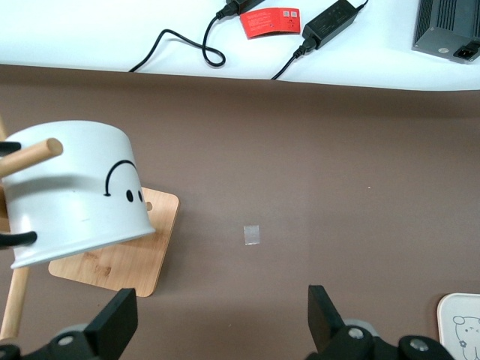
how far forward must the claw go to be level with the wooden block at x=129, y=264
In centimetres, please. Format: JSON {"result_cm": 26.5}
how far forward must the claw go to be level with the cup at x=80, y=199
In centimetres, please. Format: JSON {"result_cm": 2.5}
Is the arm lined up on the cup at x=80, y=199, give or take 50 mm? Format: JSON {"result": false}
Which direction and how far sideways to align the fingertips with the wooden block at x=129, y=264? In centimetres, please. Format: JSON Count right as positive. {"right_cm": -16.1}
